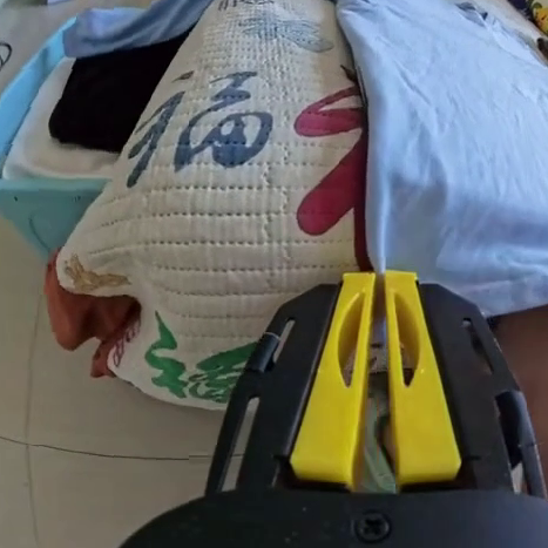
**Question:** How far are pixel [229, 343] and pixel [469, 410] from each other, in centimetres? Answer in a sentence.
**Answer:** Measured point to point, pixel [229, 343] and pixel [469, 410] are 15.8 centimetres apart.

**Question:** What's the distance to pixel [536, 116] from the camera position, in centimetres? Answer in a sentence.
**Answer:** The distance from the camera to pixel [536, 116] is 27.3 centimetres.

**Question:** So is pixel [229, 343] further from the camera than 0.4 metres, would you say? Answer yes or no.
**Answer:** No.

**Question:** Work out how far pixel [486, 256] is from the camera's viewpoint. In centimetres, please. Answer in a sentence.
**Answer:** The camera is separated from pixel [486, 256] by 17.8 centimetres.

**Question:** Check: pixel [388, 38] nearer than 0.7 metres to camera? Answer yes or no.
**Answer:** Yes.

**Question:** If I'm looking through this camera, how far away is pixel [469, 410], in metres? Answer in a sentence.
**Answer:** The camera is separated from pixel [469, 410] by 0.061 metres.

